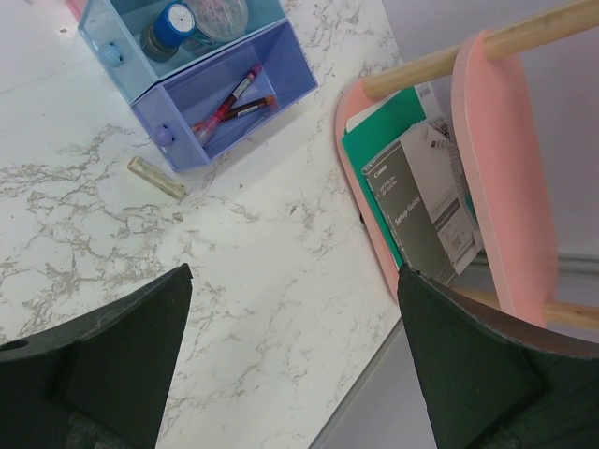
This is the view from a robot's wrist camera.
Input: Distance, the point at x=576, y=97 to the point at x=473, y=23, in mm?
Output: about 176 mm
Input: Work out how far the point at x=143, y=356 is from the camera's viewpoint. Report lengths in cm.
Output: about 10.4 cm
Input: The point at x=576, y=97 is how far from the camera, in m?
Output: about 0.501 m
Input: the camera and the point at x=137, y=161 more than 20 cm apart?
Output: yes
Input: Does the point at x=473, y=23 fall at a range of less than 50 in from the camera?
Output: yes
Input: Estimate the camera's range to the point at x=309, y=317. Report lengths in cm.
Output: about 48.6 cm
